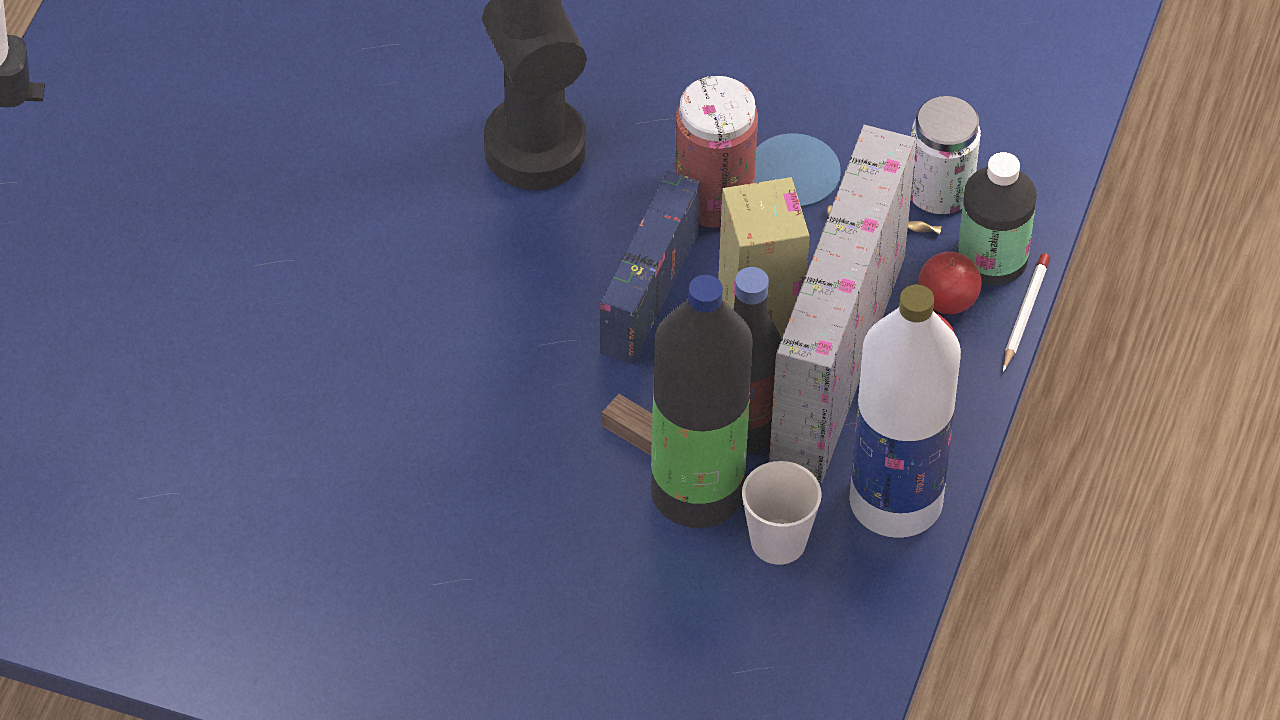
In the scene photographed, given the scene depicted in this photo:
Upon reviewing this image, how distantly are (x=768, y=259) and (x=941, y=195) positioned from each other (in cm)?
29.6

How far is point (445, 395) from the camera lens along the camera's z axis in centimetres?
429.0

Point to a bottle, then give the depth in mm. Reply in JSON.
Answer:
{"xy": [700, 408], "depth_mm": 4051}

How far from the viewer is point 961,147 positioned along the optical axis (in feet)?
14.262

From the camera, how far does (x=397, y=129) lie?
14.710ft

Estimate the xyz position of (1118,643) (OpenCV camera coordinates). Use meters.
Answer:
(0.529, 0.313, 4.982)

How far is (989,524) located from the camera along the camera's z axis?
5.074 metres

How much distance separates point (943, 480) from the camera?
13.678 feet

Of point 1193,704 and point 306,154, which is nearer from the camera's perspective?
point 306,154

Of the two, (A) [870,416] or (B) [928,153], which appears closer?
(A) [870,416]

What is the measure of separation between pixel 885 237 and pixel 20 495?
0.844 metres

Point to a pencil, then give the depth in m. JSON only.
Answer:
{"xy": [1026, 308], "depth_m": 4.349}

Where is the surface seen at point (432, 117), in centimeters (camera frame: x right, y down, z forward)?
(-20.7, -24.2, 449.3)

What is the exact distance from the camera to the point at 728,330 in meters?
4.006

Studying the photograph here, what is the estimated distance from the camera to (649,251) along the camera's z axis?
429.2cm

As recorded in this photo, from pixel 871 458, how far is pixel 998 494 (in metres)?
1.001

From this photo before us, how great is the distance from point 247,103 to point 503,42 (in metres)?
0.332

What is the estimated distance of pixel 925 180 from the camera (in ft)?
14.397

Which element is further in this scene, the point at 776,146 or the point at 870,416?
the point at 776,146
